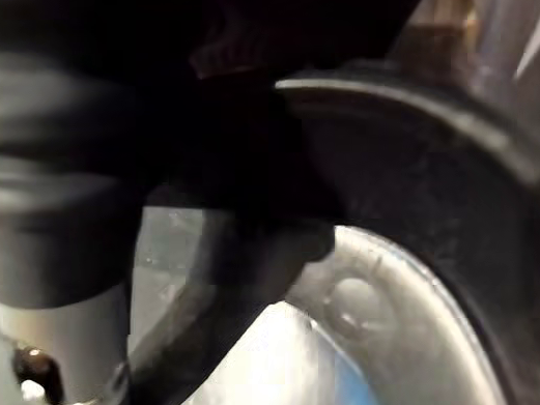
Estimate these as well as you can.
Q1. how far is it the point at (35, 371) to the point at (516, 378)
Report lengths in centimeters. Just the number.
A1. 12.8

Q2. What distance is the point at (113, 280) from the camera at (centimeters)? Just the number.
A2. 6.5

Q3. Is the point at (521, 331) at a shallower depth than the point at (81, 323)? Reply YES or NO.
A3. NO

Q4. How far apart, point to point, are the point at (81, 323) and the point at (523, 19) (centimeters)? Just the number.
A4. 14.0

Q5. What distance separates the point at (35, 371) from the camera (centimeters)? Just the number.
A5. 6.4

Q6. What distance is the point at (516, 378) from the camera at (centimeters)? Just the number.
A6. 9.9

